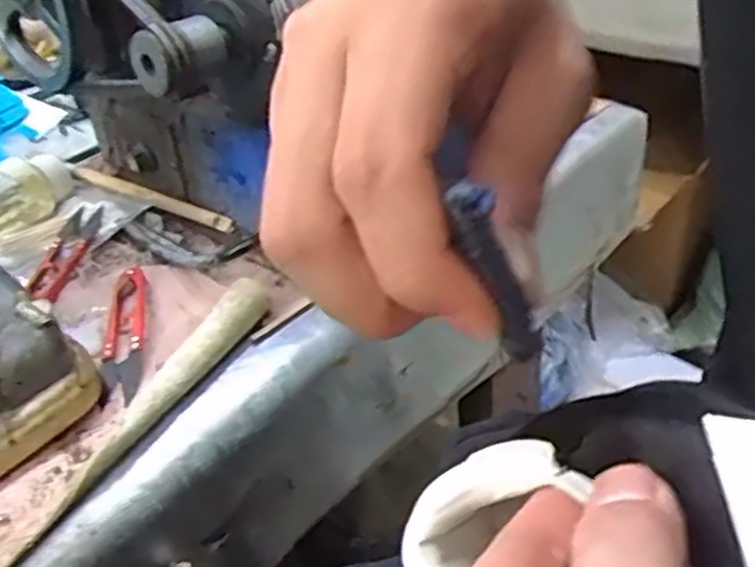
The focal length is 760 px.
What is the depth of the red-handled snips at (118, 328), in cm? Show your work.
Endpoints: (135, 267), (125, 405)
Actual span ≈ 7.6 cm
Span in pixels = √((135 - 125)² + (405 - 267)²) = 138 px
Distance = focal length × actual span / span in pixels = 760 × 7.6 / 138 = 41.9 cm
